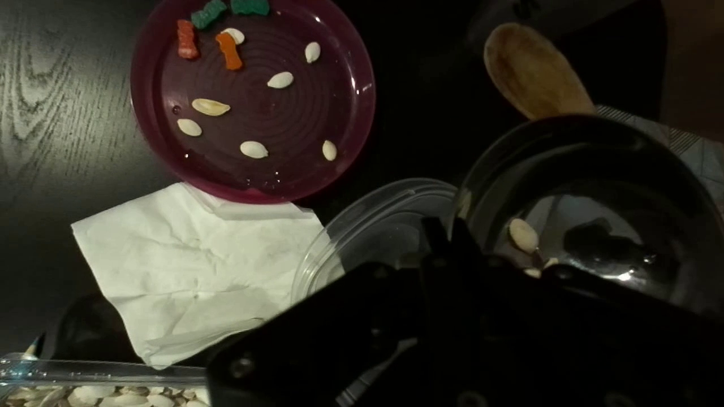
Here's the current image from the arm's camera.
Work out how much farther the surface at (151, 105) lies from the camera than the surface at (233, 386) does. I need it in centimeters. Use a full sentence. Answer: Along the optical axis, the surface at (151, 105) lies beyond the surface at (233, 386) by 24.0 cm.
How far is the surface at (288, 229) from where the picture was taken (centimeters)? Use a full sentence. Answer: The z-distance from the camera to the surface at (288, 229) is 34.0 cm.
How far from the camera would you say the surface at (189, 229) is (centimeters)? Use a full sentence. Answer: The image puts the surface at (189, 229) at a depth of 32.4 cm.
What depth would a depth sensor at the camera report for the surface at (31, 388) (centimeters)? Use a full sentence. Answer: The distance between the lens and the surface at (31, 388) is 27.5 cm.
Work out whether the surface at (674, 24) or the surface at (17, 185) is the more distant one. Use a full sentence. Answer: Measured from the camera, the farther of the surface at (674, 24) and the surface at (17, 185) is the surface at (674, 24).
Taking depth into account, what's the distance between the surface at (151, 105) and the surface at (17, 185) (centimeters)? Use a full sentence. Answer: The vector from the surface at (151, 105) to the surface at (17, 185) has a length of 11.0 cm.
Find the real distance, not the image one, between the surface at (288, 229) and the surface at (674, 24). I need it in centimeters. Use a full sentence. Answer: distance from the surface at (288, 229) to the surface at (674, 24) is roughly 46.2 cm
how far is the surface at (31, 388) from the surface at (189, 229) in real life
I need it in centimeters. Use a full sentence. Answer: The surface at (189, 229) and the surface at (31, 388) are 14.1 cm apart.
